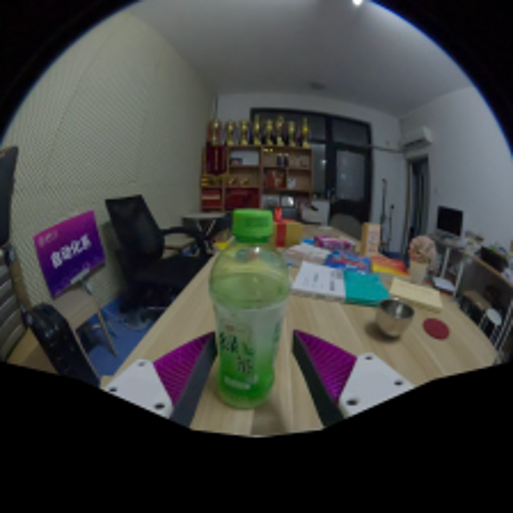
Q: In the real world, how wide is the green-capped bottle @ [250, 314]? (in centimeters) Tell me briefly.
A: In reality, the green-capped bottle @ [250, 314] is 5.5 cm wide.
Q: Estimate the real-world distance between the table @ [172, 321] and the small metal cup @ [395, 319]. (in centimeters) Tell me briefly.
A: Going straight from the table @ [172, 321] to the small metal cup @ [395, 319] covers 39.9 cm.
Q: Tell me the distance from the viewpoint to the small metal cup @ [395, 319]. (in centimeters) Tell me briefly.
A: The depth of the small metal cup @ [395, 319] is 26.6 cm.
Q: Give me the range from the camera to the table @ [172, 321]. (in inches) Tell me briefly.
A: The table @ [172, 321] sits 13.3 in from the camera.
